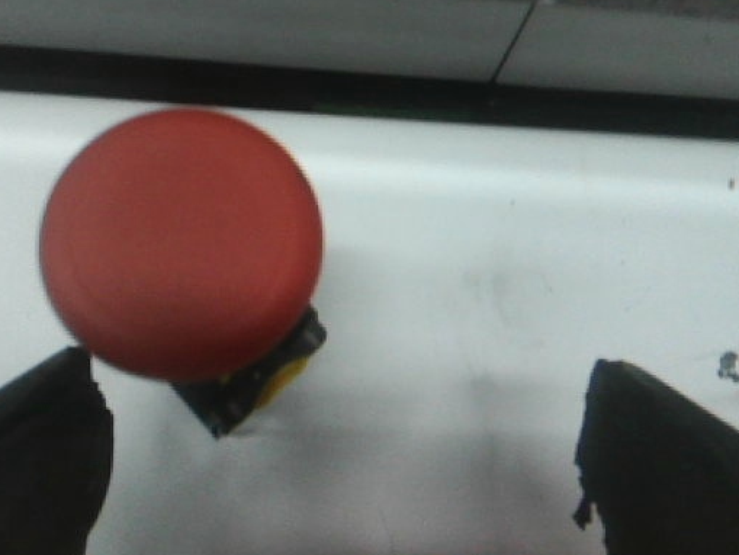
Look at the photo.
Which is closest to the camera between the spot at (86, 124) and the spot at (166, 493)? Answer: spot at (166, 493)
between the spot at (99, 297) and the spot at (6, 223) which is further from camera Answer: spot at (6, 223)
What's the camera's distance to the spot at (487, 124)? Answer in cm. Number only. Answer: 20.0
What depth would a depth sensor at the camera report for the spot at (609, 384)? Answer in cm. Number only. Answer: 9.8
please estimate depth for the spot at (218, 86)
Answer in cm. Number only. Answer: 18.9
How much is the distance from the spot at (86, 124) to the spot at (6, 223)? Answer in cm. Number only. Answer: 3.2
